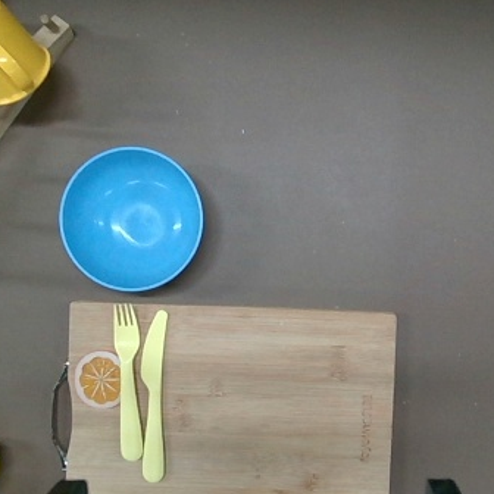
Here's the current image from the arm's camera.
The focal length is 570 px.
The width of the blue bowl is 13.2 centimetres.
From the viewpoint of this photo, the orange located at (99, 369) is 57.5 centimetres away.
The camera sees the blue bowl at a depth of 57.1 centimetres.
